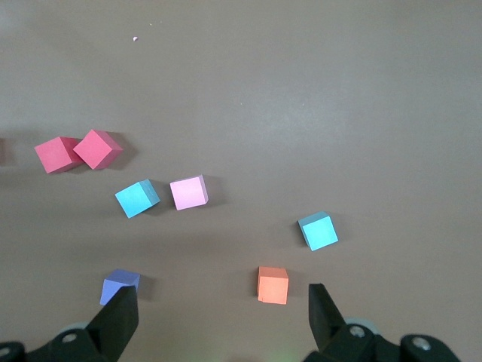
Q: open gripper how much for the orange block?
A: 6.7 cm
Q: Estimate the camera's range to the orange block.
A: 63.0 cm
